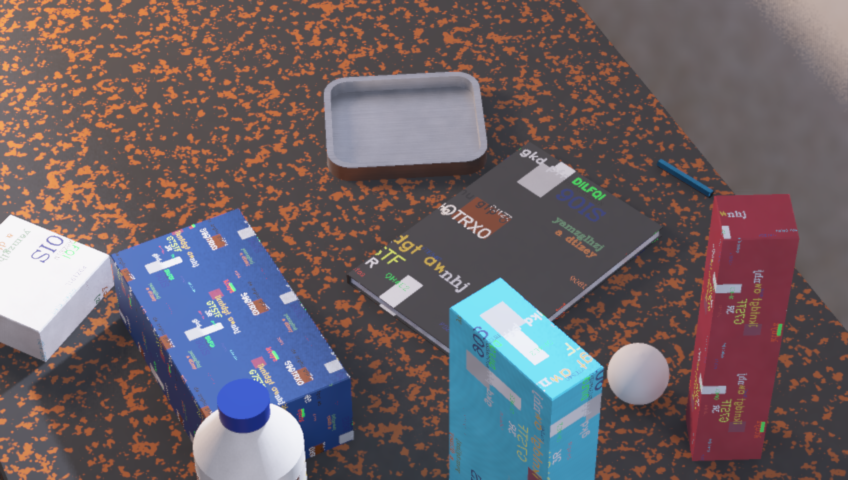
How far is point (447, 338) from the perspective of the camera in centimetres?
135.6

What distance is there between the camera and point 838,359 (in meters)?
1.353

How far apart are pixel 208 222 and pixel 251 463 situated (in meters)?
0.245

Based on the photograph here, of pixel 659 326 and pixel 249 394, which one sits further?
pixel 659 326

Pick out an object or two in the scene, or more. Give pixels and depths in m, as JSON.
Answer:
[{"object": "book", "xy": [509, 239], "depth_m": 1.420}]

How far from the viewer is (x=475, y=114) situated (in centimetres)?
151.8

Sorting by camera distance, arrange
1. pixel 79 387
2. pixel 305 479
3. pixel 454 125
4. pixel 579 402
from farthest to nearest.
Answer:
pixel 454 125, pixel 79 387, pixel 305 479, pixel 579 402

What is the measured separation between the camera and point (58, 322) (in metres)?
1.353

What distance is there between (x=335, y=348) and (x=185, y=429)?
0.118m

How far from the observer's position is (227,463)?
1165mm

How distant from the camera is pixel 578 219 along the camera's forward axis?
1434 millimetres

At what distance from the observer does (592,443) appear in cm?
117.1

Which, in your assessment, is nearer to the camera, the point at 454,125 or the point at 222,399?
the point at 222,399

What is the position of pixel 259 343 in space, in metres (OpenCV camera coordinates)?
(-0.104, 0.065, 1.284)

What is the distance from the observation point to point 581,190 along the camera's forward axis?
1.454 meters

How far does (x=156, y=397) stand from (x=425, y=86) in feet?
1.146

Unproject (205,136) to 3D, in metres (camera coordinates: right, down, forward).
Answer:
(-0.162, -0.077, 1.511)

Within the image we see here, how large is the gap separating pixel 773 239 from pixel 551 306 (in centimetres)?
25.4
